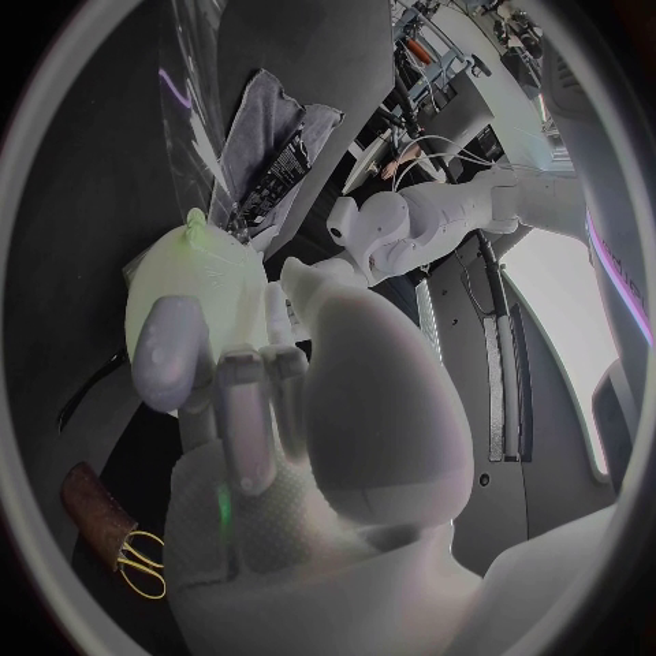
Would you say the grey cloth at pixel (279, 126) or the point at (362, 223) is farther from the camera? The point at (362, 223)
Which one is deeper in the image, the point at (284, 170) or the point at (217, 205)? The point at (284, 170)
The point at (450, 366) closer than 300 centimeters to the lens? Yes
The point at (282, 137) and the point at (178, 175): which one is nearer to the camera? The point at (178, 175)
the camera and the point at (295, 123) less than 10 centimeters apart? No
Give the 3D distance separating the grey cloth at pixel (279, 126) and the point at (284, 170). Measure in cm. 6.3 centimeters
